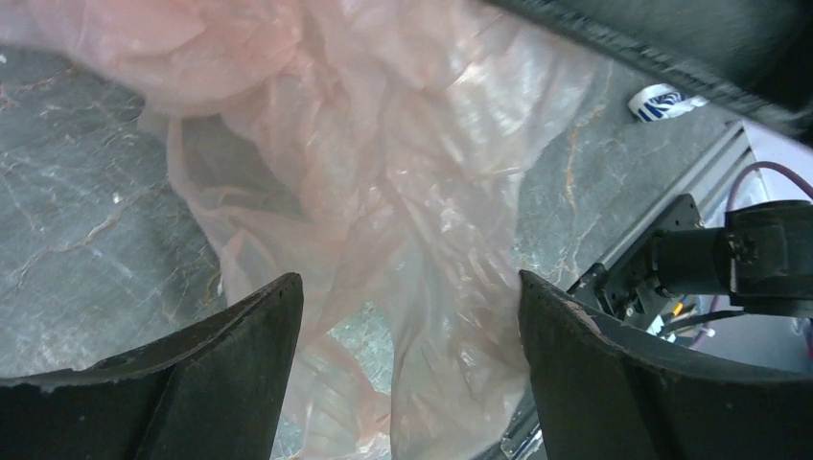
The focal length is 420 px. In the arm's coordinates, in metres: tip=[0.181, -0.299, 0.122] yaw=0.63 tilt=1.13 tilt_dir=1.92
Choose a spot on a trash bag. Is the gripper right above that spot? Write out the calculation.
Trash bag: at (342, 172)
Where the gripper would land: (316, 291)
Gap right in the picture: about 0.012 m
Gap up in the picture: about 0.071 m
Picture right, in the arm's axes = (cos(yaw), sin(yaw)) = (cos(0.63), sin(0.63)) = (0.808, 0.589)
Picture up, in the arm's axes = (-sin(yaw), cos(yaw)) = (-0.589, 0.808)
Move = gap right * picture right + gap up * picture up = 0.012 * (0.808, 0.589) + 0.071 * (-0.589, 0.808) = (-0.032, 0.064) m
New position = tip + move = (0.181, -0.299) + (-0.032, 0.064) = (0.149, -0.235) m
Length of the move = sqrt((-0.032)^2 + 0.064^2) = 0.072 m
Lined up (within 0.02 m)? 0.072 >= 0.02, so no
